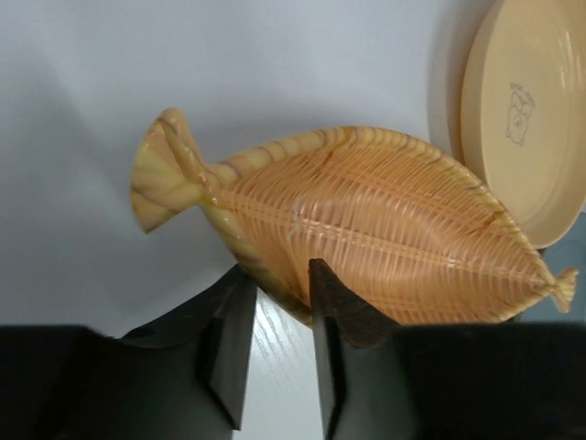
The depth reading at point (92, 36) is twelve centimetres.
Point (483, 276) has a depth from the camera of twenty-three centimetres.
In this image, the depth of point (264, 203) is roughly fourteen centimetres.
